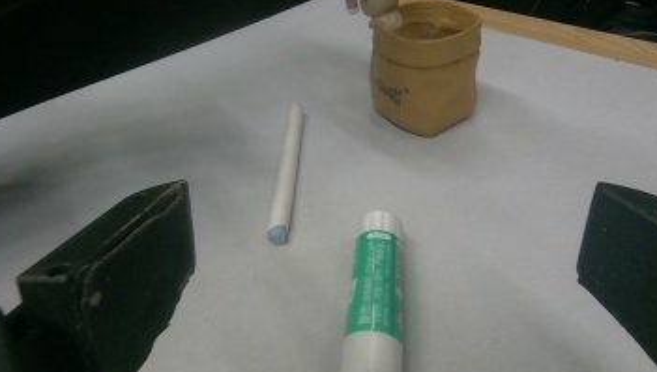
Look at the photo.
What is the depth value of the green-and-white glue stick at [373, 311], in centimeters? Return JSON.
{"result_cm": 17.7}

From the camera, how far is point [115, 335], in centimeters? Return JSON.
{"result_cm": 6.6}

Is point [27, 199] nearer to the point the photo was taken from than point [139, 23]? Return JSON.
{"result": true}

Need the farther of point [83, 238] and point [36, 42] from the camera. Return JSON.
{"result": "point [36, 42]"}

